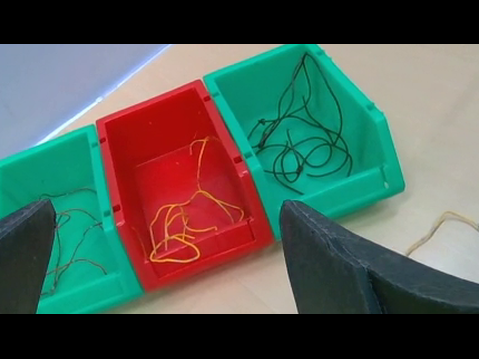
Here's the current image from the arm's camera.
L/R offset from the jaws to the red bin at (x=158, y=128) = left 0.020 m
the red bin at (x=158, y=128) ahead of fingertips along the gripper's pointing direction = 0.244 m
